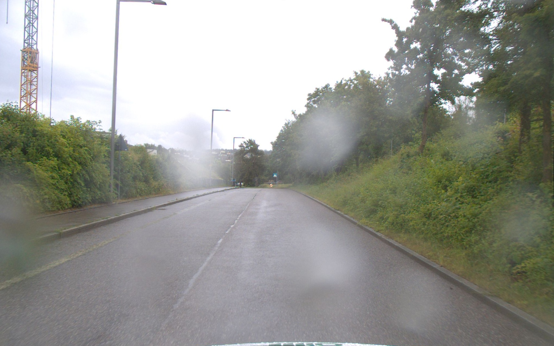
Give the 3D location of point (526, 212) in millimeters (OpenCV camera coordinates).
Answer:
(3766, 622, 7161)

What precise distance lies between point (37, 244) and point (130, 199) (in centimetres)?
1223

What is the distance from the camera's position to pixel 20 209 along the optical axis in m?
12.5

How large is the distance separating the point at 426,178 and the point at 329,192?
59.5ft

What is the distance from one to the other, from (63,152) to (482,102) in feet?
43.2

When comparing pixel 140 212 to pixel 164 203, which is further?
pixel 164 203

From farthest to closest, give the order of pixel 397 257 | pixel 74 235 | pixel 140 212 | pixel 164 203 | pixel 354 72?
pixel 354 72
pixel 164 203
pixel 140 212
pixel 74 235
pixel 397 257

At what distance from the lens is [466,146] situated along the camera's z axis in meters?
14.1

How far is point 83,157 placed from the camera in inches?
632

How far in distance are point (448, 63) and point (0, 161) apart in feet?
56.0

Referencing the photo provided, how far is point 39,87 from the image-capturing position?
153ft

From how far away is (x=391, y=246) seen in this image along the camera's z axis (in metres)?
9.85

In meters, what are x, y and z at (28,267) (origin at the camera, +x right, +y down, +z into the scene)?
(-4.04, 1.48, 7.44)

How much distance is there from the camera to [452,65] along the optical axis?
20.0 metres

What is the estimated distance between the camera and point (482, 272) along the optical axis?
6.58 metres

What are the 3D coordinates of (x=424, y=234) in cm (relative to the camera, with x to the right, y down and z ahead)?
(299, 128, 980)

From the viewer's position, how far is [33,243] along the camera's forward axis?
31.5 ft

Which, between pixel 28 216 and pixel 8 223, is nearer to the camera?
pixel 8 223

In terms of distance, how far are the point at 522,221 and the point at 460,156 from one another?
23.0 feet

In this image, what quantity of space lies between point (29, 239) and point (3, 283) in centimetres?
380

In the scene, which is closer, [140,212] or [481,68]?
[481,68]

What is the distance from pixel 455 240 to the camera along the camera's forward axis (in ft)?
27.4

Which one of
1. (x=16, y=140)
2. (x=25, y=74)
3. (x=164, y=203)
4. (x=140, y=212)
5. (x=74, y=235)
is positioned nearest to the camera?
(x=74, y=235)
